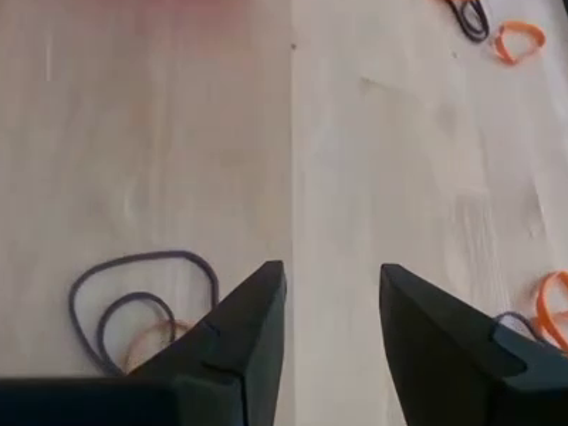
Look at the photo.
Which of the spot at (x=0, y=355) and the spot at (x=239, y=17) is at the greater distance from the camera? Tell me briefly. The spot at (x=239, y=17) is further.
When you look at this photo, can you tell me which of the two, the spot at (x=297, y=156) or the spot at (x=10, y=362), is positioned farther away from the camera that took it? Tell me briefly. That would be the spot at (x=297, y=156).
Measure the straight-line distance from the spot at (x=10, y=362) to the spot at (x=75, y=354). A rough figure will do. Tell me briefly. 2 centimeters
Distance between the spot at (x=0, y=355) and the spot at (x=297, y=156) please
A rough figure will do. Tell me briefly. Looks like 15 centimeters.
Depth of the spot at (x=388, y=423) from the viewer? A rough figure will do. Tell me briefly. It's 21 centimeters away.
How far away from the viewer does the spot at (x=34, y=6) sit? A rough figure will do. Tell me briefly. The spot at (x=34, y=6) sits about 21 centimeters away.
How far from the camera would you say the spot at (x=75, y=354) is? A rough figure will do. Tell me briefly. The spot at (x=75, y=354) sits about 17 centimeters away.
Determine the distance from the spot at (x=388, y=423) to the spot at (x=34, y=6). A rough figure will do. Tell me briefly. roughly 25 centimeters
